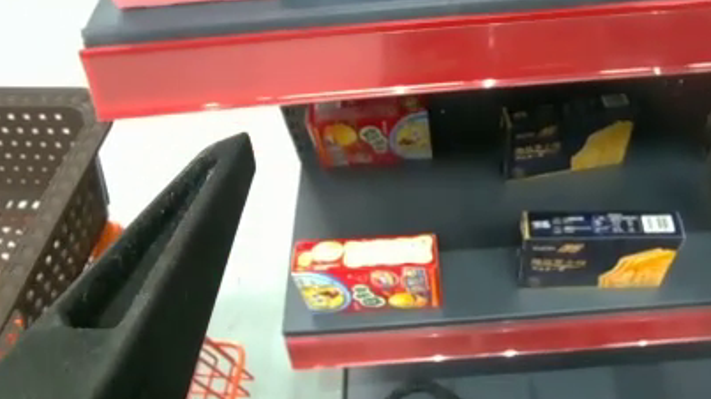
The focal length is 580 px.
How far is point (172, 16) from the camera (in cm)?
32.0
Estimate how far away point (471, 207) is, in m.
0.786
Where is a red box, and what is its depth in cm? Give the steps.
Location: (367, 274)
Edges: (293, 277), (438, 271)
Apparent size = sqrt((438 - 293)**2 + (277 - 271)**2) = 145 px
True size ~ 16.6 cm
Distance from the camera = focal length * true size / apparent size = 580 * 16.6 / 145 = 66.4 cm
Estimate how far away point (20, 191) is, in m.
0.446
